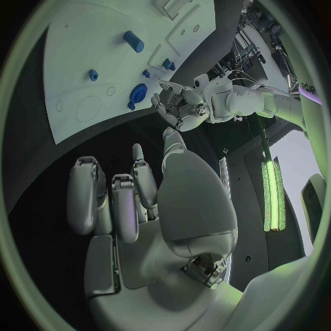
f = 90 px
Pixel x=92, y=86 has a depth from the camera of 12.5 centimetres.
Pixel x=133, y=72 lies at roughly 18.0 centimetres from the camera.
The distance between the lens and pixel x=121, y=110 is 26.8 centimetres.
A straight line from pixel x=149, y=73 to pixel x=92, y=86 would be 14.9 centimetres long.
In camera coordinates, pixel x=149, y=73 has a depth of 20.4 centimetres.
